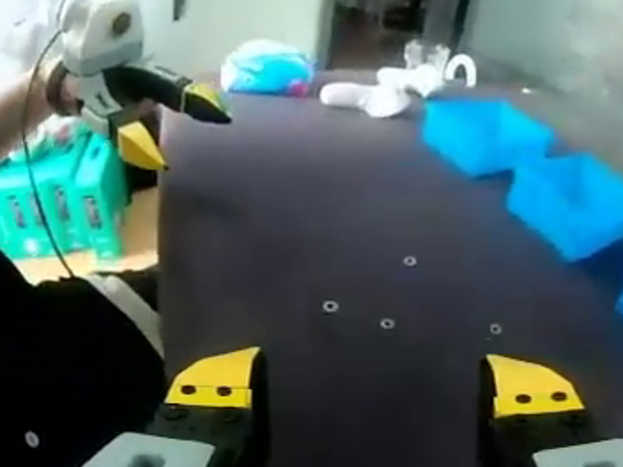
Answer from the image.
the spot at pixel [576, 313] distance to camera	10 in.
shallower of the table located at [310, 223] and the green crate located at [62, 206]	The table.
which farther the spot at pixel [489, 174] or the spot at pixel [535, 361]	The spot at pixel [489, 174].
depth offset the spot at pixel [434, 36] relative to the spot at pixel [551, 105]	8 in.
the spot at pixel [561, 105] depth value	23 in.
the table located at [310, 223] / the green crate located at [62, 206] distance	45 in.
